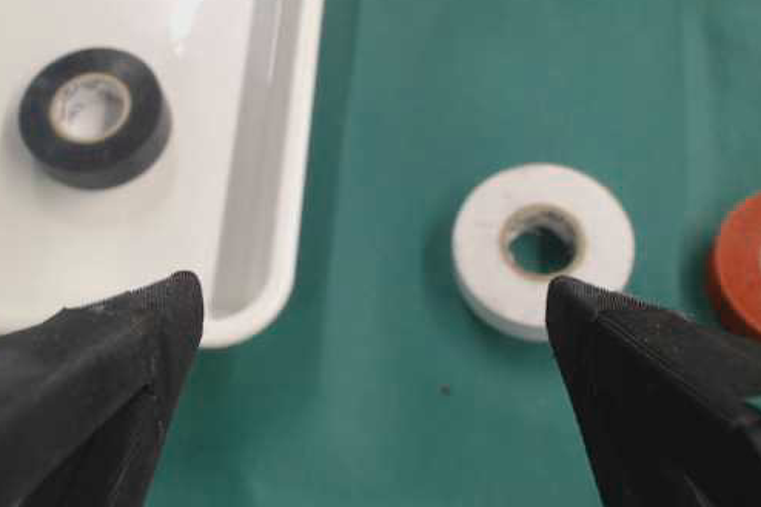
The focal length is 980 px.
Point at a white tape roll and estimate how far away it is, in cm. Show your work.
Location: (527, 198)
Opposite edges: (464, 295), (612, 195)
Apparent size = sqrt((612 - 464)**2 + (295 - 195)**2) = 179 px
Physical size ~ 7.9 cm
Distance from the camera = focal length * physical size / apparent size = 980 * 7.9 / 179 = 43.3 cm
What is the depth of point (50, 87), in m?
0.460
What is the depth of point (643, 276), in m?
0.435
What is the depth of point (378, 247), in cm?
44.6
